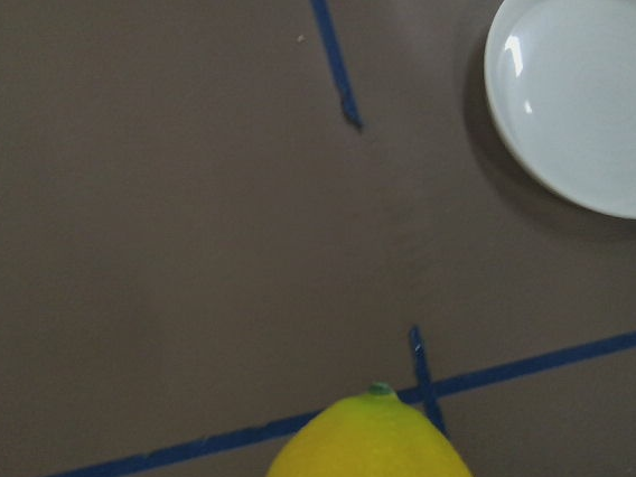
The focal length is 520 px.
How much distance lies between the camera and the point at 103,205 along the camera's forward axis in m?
0.333

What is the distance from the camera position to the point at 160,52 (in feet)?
1.158

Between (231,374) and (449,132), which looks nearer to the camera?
(231,374)

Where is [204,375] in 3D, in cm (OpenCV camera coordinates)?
(-7.0, 8.4, 31.7)

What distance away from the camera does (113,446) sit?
0.307m

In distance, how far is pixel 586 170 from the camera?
356 mm

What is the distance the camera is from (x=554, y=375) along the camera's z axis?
33.1 cm

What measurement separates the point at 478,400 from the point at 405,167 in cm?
15.8

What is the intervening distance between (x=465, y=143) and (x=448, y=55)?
0.065m

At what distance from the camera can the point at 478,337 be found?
0.334 metres

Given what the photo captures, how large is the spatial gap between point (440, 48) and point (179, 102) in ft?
0.605

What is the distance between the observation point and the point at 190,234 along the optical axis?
1.090ft

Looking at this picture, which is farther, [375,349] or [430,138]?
[430,138]

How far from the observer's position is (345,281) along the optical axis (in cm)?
33.3

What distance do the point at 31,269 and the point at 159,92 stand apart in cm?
13.9

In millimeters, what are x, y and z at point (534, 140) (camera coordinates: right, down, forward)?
(149, -67, 357)

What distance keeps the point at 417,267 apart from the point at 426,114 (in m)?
0.106

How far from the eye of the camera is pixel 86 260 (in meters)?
0.326

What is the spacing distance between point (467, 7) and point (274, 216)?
0.207m

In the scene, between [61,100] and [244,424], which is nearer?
[244,424]

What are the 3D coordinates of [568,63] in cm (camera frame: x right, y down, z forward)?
(17.9, -12.5, 37.2)
